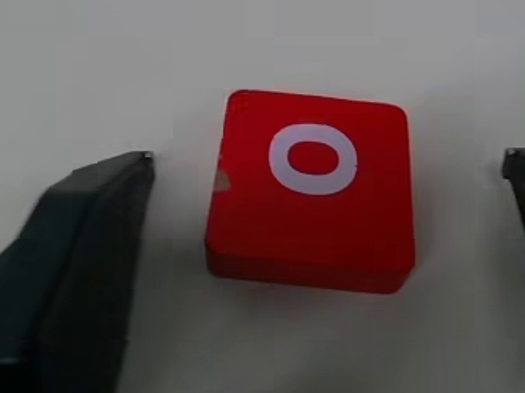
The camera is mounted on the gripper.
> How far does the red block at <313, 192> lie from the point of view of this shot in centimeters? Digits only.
9.3
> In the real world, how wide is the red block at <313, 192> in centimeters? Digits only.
3.0
